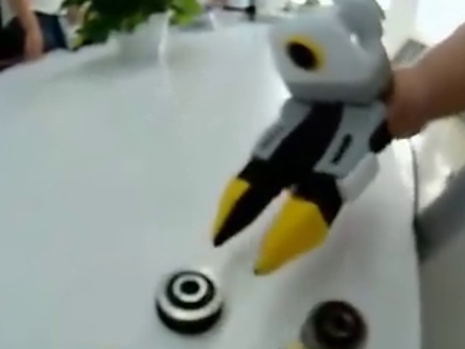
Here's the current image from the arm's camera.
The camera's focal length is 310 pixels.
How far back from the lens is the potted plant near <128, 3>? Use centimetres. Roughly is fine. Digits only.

60

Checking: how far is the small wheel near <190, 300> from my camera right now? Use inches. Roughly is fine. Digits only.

7

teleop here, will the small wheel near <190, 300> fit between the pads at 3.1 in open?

yep

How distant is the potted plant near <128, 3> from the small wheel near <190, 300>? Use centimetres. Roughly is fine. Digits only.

71

